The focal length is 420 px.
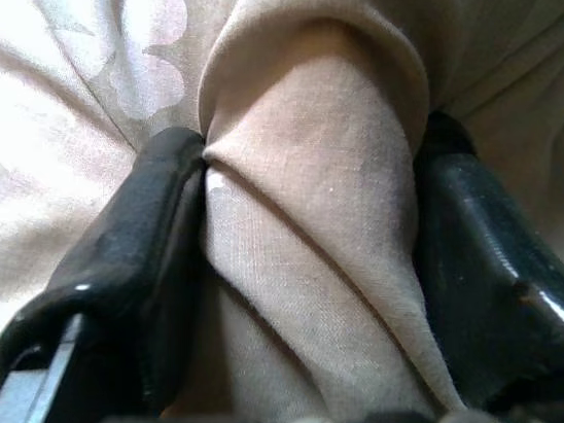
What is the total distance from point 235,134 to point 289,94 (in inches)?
0.49

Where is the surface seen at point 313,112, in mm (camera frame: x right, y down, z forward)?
(5, -15, 64)

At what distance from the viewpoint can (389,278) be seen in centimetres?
6.1

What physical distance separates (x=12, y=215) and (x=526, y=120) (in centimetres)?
11.6

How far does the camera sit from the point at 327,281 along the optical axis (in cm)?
6.4

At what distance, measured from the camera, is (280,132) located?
0.066 meters

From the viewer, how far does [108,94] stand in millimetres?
89

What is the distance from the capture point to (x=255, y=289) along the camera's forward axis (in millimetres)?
65

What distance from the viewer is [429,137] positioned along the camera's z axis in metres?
0.074

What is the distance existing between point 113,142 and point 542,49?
95 millimetres

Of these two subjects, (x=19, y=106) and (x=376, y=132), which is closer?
(x=376, y=132)

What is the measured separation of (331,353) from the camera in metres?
0.062

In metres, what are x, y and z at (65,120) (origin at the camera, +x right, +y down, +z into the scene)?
(-0.048, -0.020, 0.094)

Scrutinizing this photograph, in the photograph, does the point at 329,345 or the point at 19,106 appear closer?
the point at 329,345

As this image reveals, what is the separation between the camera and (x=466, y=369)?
6.1 cm

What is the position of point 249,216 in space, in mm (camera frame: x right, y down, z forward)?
(-5, 1, 68)

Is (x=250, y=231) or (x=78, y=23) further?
(x=78, y=23)

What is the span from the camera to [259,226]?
0.067 m

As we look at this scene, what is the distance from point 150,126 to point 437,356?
0.070 m

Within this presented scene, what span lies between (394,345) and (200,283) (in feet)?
0.107

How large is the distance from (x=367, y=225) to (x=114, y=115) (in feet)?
0.199
